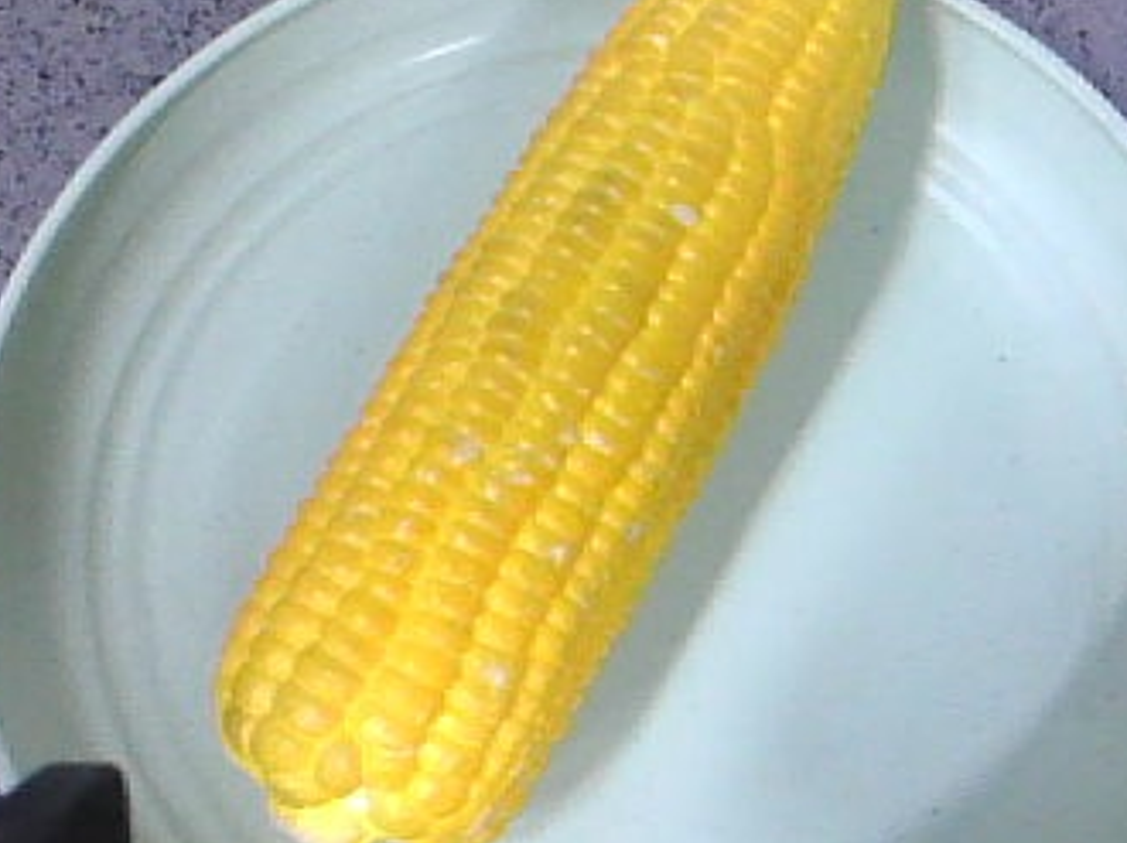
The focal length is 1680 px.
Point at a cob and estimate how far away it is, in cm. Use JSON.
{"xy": [435, 612], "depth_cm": 21.6}
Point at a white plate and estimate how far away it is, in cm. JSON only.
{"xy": [845, 817], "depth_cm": 25.2}
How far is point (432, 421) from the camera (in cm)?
22.4
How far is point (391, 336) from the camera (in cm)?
28.1
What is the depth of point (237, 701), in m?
0.22
